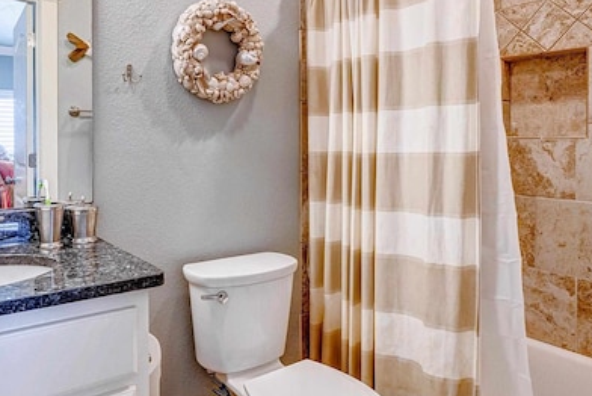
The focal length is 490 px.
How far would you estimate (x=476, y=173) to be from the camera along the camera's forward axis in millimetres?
1480

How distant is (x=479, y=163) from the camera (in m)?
1.49

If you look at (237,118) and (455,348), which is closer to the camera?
(455,348)

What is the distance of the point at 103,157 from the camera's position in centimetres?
162

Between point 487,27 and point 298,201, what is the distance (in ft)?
3.46

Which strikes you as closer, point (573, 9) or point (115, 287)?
point (115, 287)

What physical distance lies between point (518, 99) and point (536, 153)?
254mm

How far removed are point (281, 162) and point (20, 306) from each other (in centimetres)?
129

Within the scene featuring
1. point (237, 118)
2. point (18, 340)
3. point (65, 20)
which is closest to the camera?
point (18, 340)

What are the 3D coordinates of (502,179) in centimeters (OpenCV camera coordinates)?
(60, -6, 149)

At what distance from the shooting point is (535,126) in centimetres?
217

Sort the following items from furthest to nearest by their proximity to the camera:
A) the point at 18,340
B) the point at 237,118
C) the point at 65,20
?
1. the point at 237,118
2. the point at 65,20
3. the point at 18,340

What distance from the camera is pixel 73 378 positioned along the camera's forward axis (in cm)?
109

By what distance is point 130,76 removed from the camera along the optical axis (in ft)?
5.40

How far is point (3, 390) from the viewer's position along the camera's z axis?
3.27ft

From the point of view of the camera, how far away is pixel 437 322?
5.21ft

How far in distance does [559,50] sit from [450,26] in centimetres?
81

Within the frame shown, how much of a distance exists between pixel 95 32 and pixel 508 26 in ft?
5.68

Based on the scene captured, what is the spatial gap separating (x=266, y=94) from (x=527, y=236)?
129 centimetres

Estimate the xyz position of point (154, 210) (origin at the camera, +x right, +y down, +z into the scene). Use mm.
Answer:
(-520, 44, 1763)

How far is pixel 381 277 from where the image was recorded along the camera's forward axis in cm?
173

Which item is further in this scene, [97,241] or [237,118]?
[237,118]

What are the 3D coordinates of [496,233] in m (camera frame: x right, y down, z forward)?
(0.59, 0.10, 1.53)
